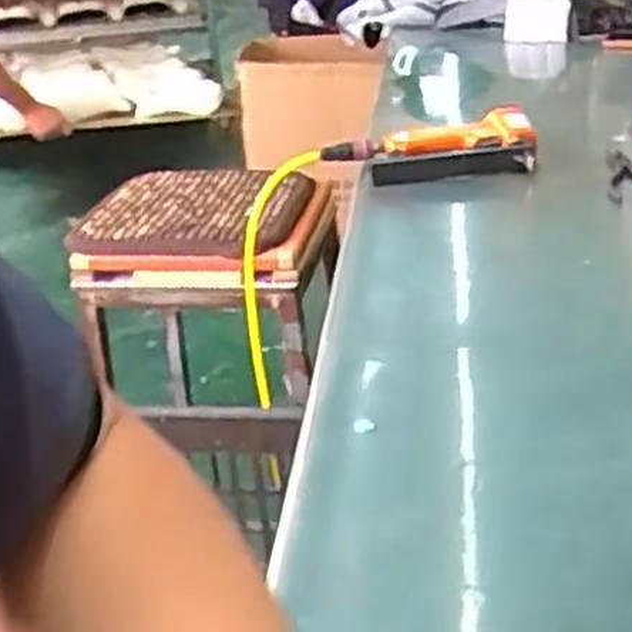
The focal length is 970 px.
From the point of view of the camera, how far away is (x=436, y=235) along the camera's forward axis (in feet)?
3.026

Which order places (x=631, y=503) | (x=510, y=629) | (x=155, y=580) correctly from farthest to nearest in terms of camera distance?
(x=631, y=503) → (x=510, y=629) → (x=155, y=580)

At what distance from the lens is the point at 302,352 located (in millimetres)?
1569

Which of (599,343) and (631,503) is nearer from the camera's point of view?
(631,503)

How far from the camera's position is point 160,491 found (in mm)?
360

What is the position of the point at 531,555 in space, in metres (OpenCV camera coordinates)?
(0.115, 0.128, 0.516)

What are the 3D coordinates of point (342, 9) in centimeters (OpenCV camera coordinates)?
(7.1, -83.6, 261.8)

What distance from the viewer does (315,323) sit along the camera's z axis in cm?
156.8

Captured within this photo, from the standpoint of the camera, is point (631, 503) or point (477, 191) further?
point (477, 191)

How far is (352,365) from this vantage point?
0.730m

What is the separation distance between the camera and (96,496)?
35.3 centimetres

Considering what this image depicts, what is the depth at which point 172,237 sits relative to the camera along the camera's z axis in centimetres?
160.8

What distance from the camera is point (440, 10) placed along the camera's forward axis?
1738mm

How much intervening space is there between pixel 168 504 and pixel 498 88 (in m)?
1.294

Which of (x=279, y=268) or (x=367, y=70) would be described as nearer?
(x=279, y=268)

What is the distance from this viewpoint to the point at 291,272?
60.75 inches

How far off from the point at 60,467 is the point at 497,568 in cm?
25.5

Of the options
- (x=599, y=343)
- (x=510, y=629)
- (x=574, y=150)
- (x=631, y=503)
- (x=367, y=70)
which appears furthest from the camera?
(x=367, y=70)

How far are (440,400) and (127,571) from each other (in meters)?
0.364

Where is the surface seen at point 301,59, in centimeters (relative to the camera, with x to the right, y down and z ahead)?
(-4.1, -70.5, 265.0)

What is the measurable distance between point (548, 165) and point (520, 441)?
0.507 metres

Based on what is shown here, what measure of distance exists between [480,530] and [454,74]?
1.162 meters

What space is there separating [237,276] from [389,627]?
41.60 inches
